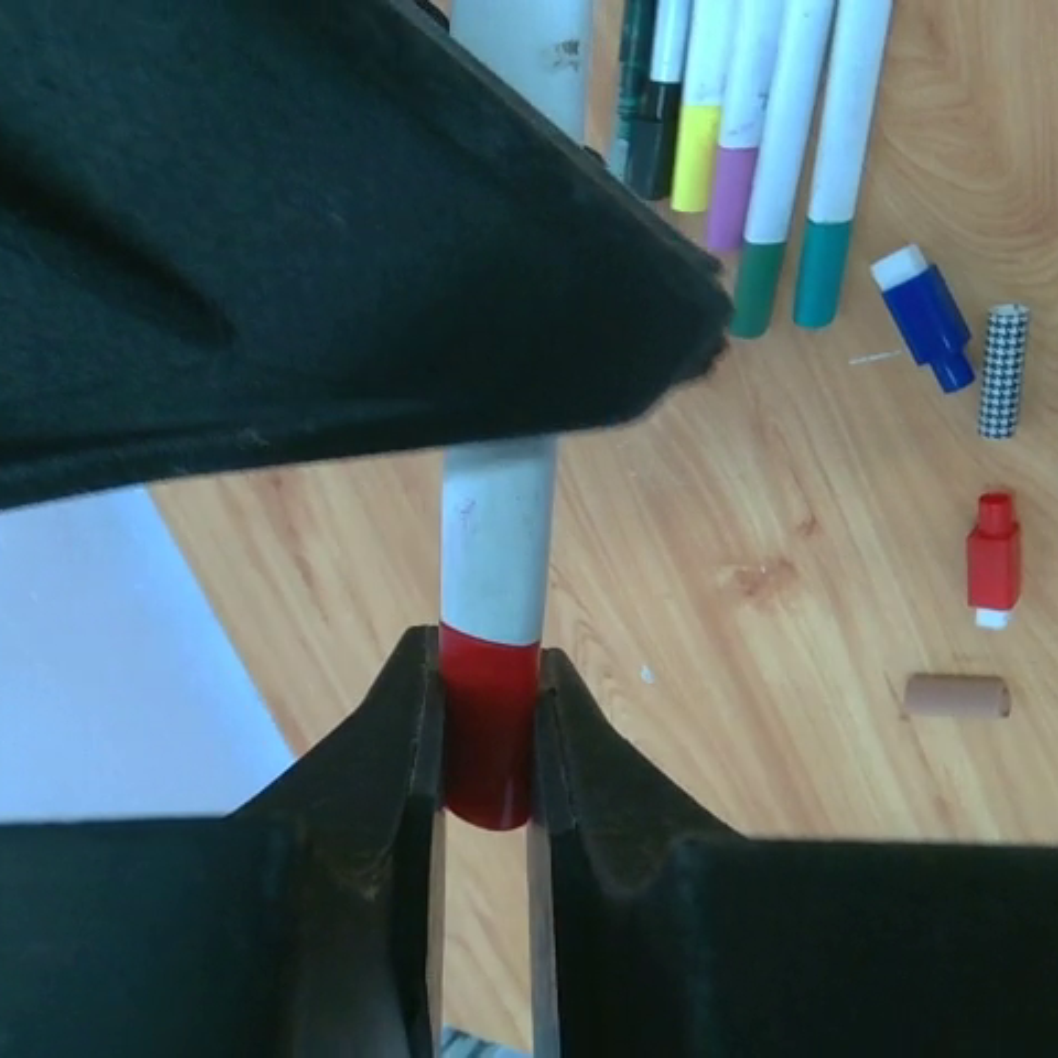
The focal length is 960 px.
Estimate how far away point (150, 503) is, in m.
0.64
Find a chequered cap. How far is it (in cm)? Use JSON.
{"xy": [1003, 369], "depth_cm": 25.0}
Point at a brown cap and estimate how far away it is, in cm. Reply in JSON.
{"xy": [955, 697], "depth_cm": 30.6}
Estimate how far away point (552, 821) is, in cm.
7.9
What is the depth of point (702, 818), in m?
0.08
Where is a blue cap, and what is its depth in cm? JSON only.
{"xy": [926, 316], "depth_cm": 25.4}
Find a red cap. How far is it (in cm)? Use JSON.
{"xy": [492, 739], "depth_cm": 11.3}
